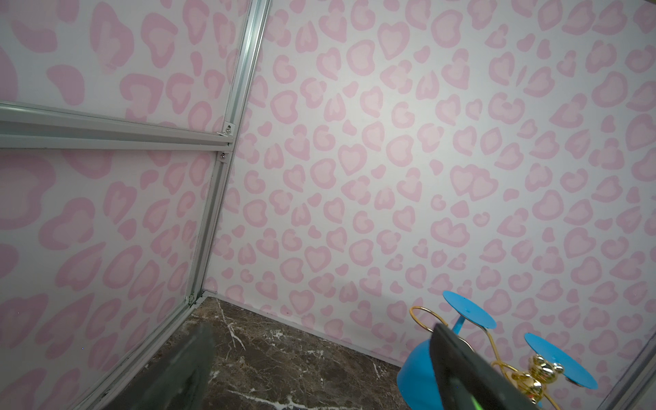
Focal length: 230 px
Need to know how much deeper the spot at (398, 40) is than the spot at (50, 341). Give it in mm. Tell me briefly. Around 219 mm deeper.
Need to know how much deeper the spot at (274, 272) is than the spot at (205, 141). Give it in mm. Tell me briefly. Around 185 mm deeper.
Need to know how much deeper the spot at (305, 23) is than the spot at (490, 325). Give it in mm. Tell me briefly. Around 195 mm deeper.
